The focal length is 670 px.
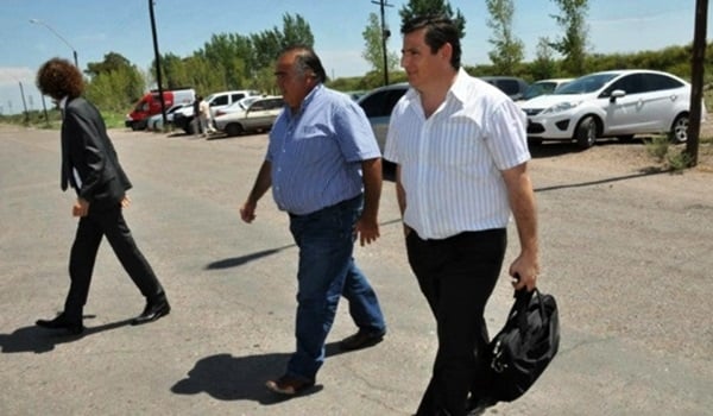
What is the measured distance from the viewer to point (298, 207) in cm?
342

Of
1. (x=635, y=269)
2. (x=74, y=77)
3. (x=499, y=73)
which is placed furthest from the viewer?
(x=499, y=73)

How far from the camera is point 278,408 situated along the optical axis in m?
3.41

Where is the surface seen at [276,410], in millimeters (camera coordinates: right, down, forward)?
(-403, 1017, 3383)

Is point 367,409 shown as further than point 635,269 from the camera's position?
No

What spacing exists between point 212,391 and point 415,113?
196 cm

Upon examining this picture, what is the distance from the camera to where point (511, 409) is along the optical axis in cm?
327

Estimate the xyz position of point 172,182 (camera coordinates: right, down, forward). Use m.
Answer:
(-3.41, -0.47, 12.51)

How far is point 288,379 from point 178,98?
37.3 m

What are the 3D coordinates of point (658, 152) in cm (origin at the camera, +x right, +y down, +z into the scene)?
(480, -88, 1069)

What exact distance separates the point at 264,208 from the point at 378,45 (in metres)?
45.1

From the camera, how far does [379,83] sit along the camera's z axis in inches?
2153

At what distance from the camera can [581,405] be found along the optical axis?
3.26 meters

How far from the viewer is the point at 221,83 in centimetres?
7181

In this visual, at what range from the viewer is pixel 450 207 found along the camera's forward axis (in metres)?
2.60

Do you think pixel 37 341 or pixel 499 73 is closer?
pixel 37 341

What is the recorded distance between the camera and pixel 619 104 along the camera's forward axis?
1296 cm

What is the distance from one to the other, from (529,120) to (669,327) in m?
9.23

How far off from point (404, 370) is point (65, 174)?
2.55 metres

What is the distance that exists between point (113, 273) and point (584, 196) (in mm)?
5746

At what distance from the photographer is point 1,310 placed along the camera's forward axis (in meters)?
5.34

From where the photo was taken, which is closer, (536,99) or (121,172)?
(121,172)

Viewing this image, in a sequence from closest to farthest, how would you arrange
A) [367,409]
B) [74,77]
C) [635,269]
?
[367,409]
[74,77]
[635,269]
